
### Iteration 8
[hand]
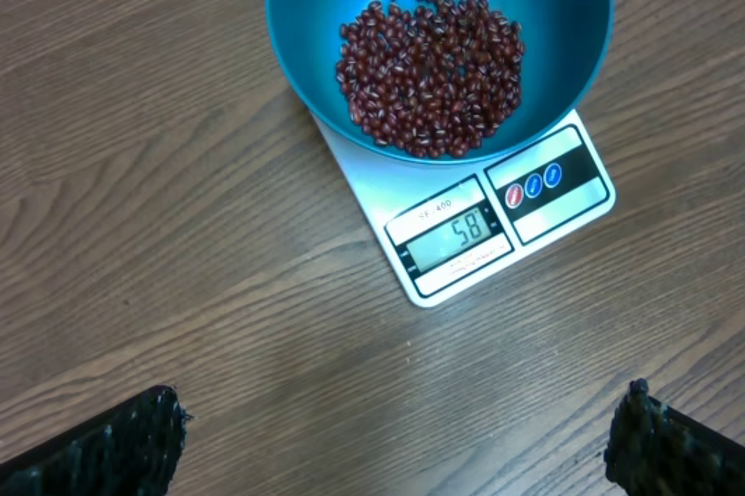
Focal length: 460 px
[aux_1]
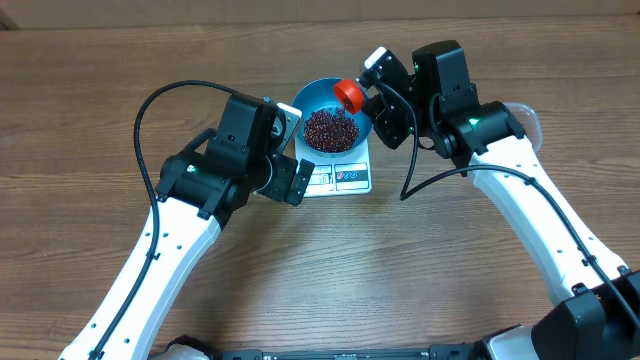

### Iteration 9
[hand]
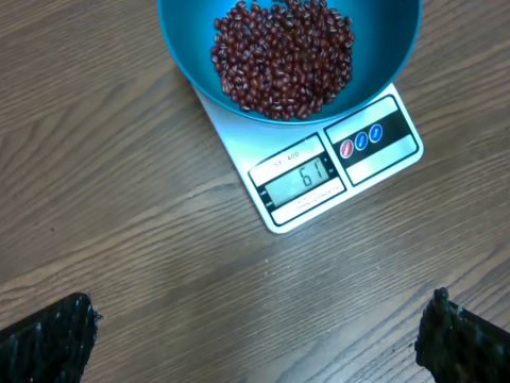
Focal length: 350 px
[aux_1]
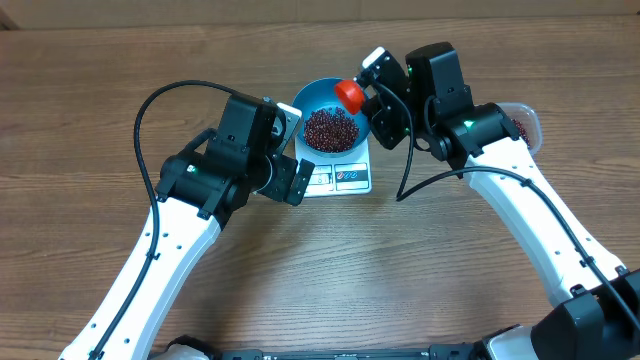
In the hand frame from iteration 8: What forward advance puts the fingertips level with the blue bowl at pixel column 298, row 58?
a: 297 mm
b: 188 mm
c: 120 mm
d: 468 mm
b
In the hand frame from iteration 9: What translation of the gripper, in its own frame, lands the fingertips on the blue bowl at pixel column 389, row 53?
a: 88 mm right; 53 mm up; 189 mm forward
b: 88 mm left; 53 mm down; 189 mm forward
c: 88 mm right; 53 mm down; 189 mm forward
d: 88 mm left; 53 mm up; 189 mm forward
a
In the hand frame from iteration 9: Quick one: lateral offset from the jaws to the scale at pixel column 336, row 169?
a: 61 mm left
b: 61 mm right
b
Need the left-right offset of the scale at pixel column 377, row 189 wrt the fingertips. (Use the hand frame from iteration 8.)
18 mm left
